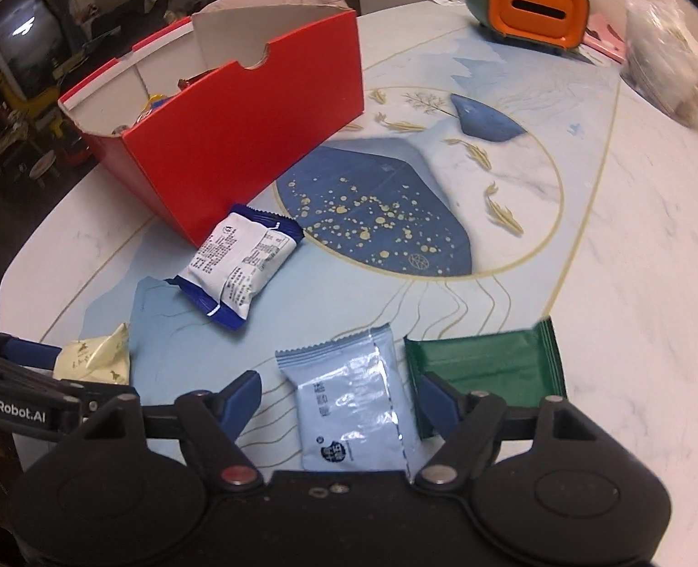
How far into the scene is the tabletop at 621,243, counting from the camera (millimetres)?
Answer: Somewhere near 202 mm.
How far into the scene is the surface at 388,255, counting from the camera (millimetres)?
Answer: Somewhere near 211 mm.
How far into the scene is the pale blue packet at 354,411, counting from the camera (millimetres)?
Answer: Somewhere near 147 mm.
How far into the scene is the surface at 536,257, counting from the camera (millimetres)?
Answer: Somewhere near 201 mm.
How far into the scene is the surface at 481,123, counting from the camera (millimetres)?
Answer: Somewhere near 280 mm.
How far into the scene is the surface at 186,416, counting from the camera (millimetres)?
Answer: Somewhere near 75 mm.
